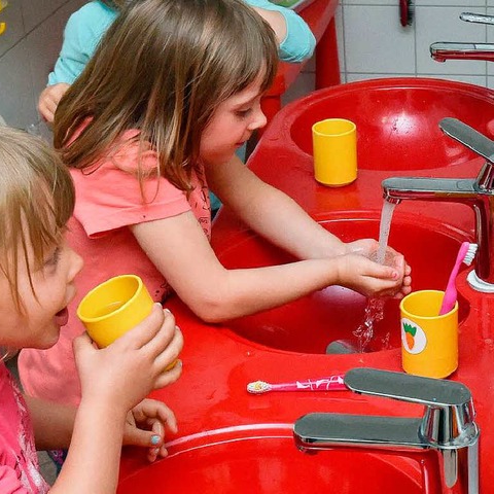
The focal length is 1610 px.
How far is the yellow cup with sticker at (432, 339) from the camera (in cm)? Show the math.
Opposite edges: (429, 290), (428, 377)
True span parallel to the image plane ≈ 10.3 cm
Apparent span = √((429 − 428)² + (377 − 290)²) = 87 px
Depth = focal length × true span ÷ apparent span = 1610 × 10.3 ÷ 87 = 190.6 cm
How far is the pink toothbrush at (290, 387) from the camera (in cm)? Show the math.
Opposite edges: (246, 386), (344, 382)
True span parallel to the image plane ≈ 11.7 cm
Apparent span = √((344 − 246)² + (386 − 382)²) = 98 px
Depth = focal length × true span ÷ apparent span = 1610 × 11.7 ÷ 98 = 192.2 cm
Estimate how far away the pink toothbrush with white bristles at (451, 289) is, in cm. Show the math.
Opposite edges: (471, 243), (442, 315)
True span parallel to the image plane ≈ 9.2 cm
Apparent span = √((471 − 442)² + (315 − 243)²) = 78 px
Depth = focal length × true span ÷ apparent span = 1610 × 9.2 ÷ 78 = 189.9 cm
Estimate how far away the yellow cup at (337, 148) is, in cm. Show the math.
Opposite edges: (334, 118), (335, 187)
True span parallel to the image plane ≈ 10.2 cm
Apparent span = √((335 − 334)² + (187 − 118)²) = 69 px
Depth = focal length × true span ÷ apparent span = 1610 × 10.2 ÷ 69 = 238.0 cm
